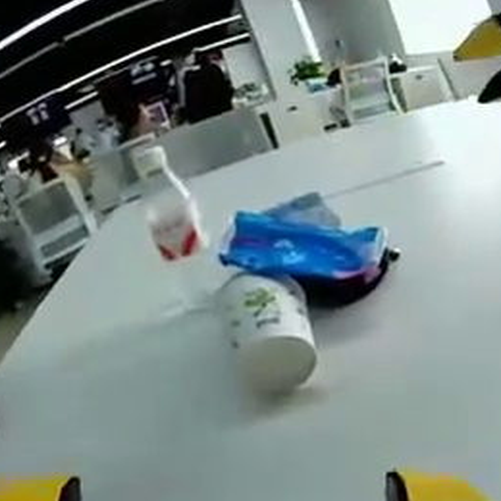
Prompt: From end to end, how long is the white paper cup?
Response: 91 mm

Prompt: Determine the physical width of the white paper cup.
Response: 56 mm

